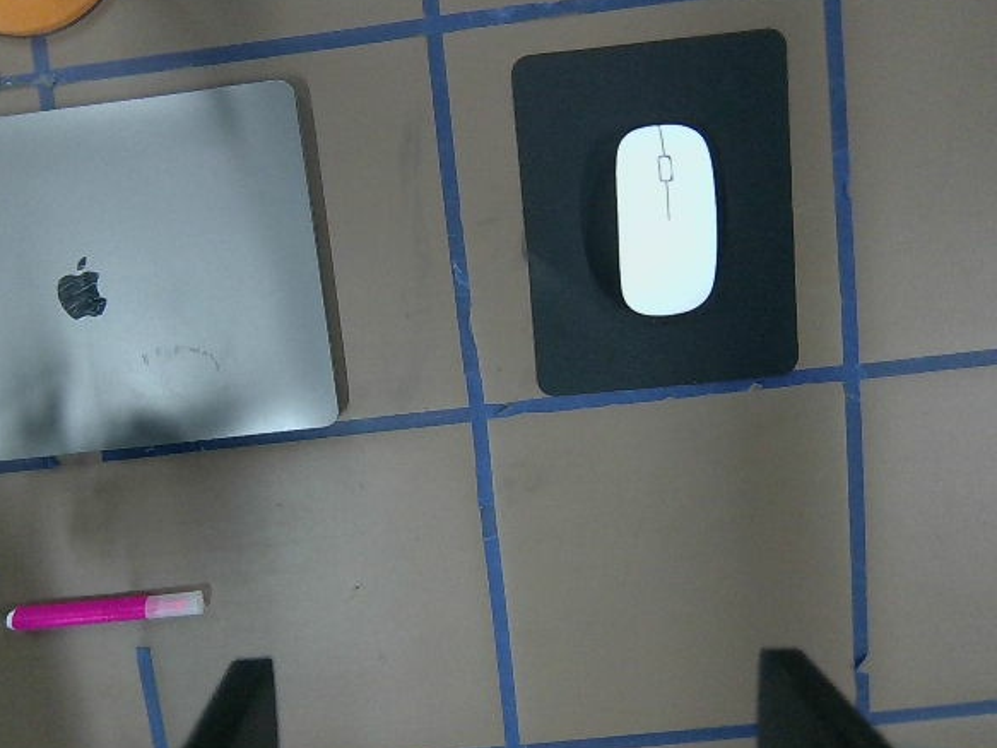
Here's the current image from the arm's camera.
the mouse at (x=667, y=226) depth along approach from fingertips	322 mm
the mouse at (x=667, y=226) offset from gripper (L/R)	114 mm right
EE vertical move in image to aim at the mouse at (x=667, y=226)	Up
